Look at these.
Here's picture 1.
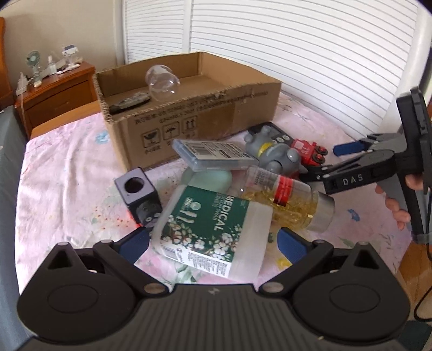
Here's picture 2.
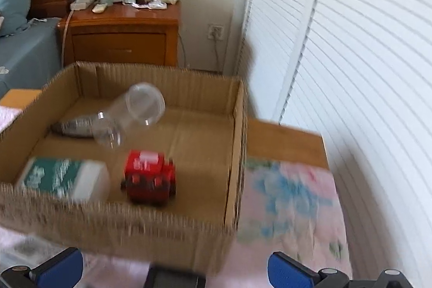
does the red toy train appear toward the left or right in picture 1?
right

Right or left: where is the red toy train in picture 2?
left

